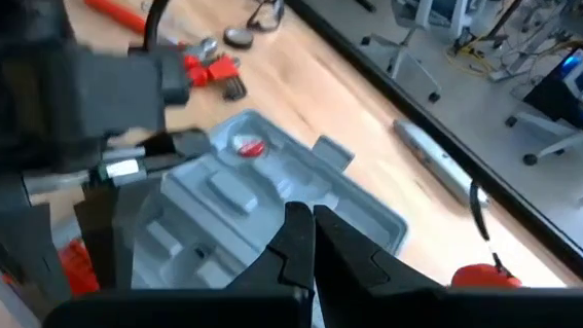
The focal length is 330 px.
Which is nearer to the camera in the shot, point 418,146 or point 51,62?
point 51,62

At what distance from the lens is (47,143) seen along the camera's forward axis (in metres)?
0.13

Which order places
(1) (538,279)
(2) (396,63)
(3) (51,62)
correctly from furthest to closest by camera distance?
1. (2) (396,63)
2. (1) (538,279)
3. (3) (51,62)

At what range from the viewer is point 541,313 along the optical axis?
0.116ft

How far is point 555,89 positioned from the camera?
2313mm

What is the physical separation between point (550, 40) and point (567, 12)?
11.03 inches

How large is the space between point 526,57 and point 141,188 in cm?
342.1

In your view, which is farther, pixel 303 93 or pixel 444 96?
pixel 444 96

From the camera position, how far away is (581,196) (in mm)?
1949

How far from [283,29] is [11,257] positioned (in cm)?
50.6

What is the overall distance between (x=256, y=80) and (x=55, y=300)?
343 millimetres

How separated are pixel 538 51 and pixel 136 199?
3454mm

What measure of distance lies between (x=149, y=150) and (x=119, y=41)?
0.28m

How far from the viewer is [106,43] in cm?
39.9

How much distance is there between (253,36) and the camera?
50.1 centimetres

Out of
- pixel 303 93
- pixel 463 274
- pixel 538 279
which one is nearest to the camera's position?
pixel 463 274

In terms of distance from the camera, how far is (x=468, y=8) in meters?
1.69

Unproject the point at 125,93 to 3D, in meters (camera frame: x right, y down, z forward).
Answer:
(-0.067, -0.029, 0.133)

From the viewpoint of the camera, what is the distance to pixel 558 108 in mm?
2306

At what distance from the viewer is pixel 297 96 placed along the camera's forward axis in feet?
1.45

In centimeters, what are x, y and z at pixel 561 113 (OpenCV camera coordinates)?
(184.5, -34.4, 229.6)

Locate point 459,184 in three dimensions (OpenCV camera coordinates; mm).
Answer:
(194, 24, 389)

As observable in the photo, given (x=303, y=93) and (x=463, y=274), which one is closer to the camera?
(x=463, y=274)
